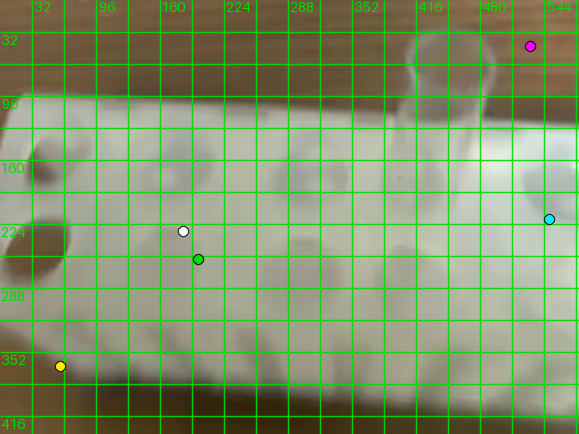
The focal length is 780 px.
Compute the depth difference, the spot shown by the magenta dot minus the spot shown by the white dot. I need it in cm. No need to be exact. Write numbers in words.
Twelve centimetres
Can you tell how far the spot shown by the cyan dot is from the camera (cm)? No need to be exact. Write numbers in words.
Eighteen centimetres
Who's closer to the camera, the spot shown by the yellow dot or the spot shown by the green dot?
The spot shown by the green dot
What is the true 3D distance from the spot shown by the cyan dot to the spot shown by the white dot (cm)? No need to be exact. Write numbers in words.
Eight centimetres
